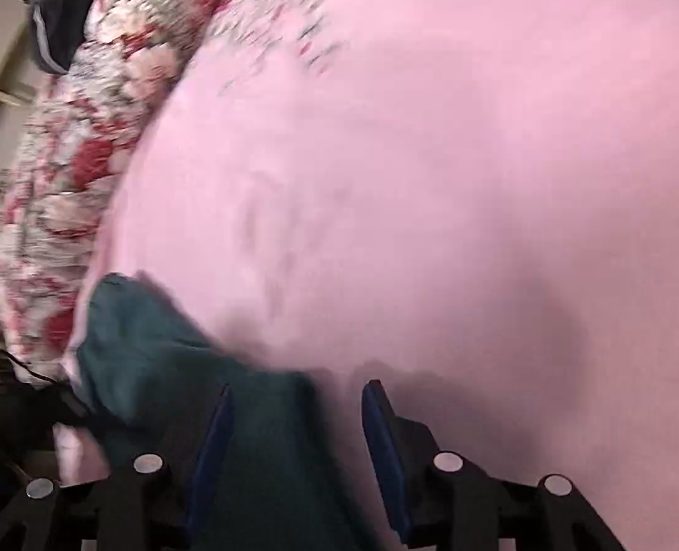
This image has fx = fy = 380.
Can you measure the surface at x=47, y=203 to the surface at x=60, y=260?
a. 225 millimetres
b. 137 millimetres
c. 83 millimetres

c

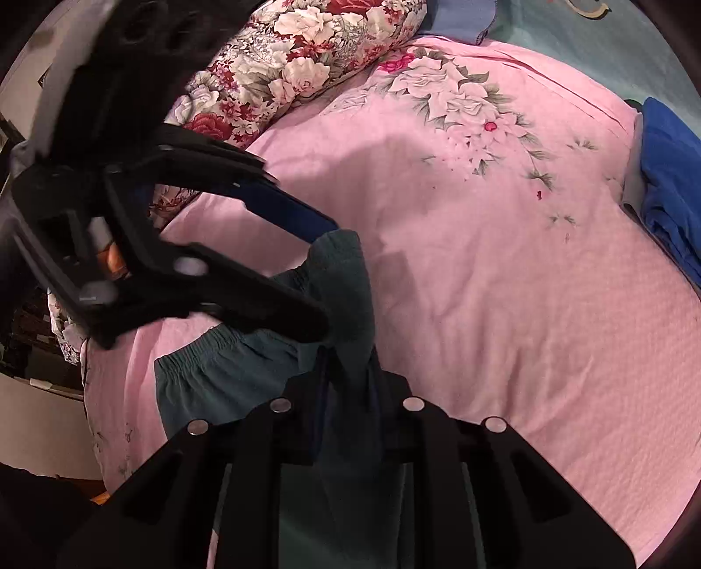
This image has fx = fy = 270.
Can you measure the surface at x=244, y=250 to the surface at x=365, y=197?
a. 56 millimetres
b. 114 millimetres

b

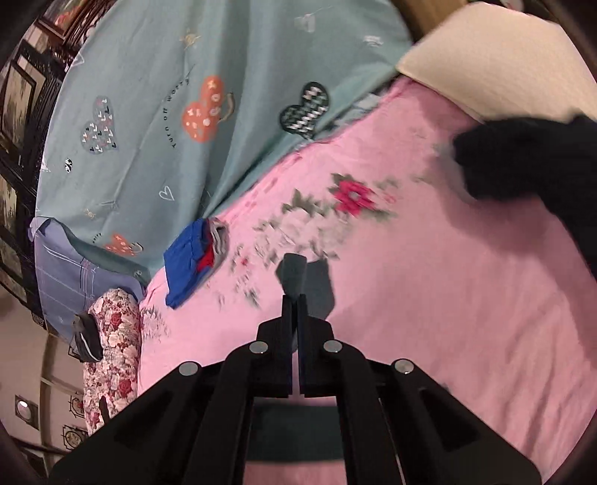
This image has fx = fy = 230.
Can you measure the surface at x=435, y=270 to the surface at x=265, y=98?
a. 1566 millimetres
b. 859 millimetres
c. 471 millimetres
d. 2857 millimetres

c

